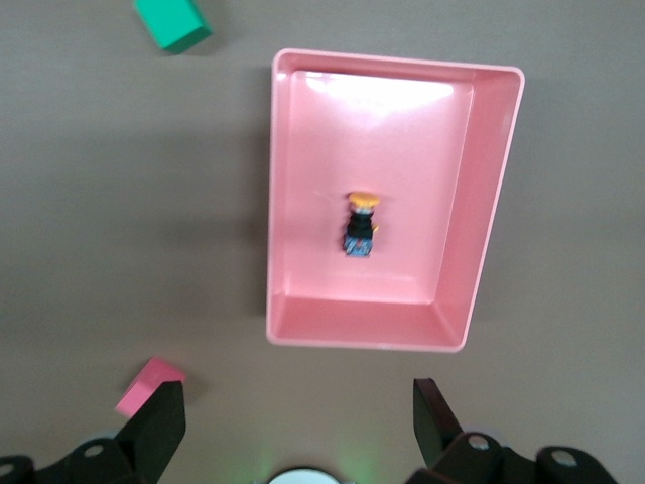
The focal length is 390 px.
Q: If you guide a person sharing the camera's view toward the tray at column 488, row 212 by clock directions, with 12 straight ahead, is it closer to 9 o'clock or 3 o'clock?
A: 3 o'clock
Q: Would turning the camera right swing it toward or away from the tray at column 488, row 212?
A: toward
